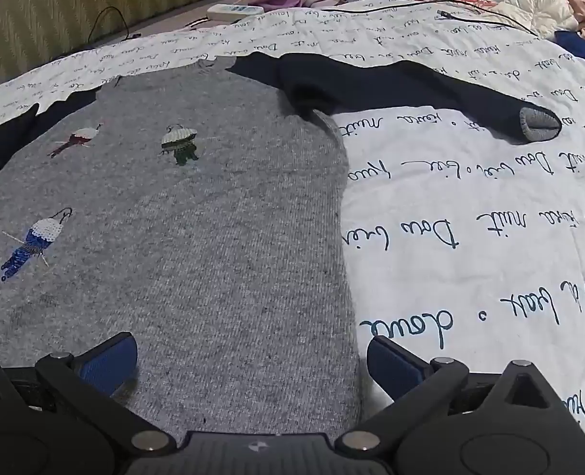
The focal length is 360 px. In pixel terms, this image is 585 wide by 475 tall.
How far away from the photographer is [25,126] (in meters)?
0.365

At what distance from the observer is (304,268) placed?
0.642ft

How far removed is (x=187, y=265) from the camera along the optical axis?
202 millimetres

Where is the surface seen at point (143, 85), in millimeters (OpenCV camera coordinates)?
(-194, -206, 417)

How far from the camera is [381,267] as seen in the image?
197 millimetres

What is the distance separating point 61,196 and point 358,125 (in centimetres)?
26.7

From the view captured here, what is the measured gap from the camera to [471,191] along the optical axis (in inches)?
9.31

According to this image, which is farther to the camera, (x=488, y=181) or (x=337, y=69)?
(x=337, y=69)

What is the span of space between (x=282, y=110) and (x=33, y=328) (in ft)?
0.910

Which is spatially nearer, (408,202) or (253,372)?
(253,372)

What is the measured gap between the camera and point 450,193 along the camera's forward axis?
0.773 feet

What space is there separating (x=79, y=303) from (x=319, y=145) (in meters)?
0.210

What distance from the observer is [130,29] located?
0.963m

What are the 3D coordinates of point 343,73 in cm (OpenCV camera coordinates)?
(5.8, -17.8, 35.9)

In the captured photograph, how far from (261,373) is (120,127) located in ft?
1.018

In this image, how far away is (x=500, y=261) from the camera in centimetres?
19.1

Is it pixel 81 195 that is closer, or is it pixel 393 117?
pixel 81 195
